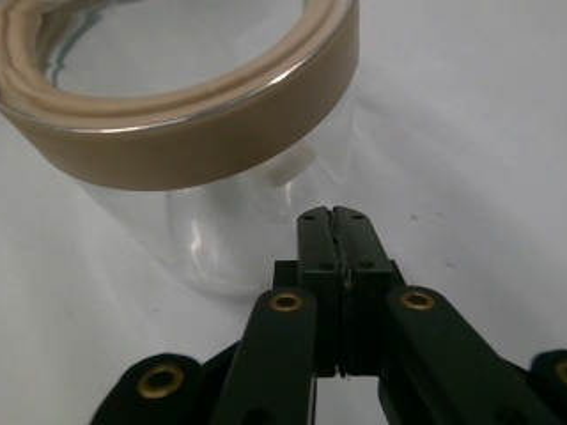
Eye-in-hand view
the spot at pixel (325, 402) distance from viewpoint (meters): 0.122
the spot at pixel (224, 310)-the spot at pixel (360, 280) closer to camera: spot at pixel (360, 280)
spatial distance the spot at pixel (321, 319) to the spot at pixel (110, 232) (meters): 0.117
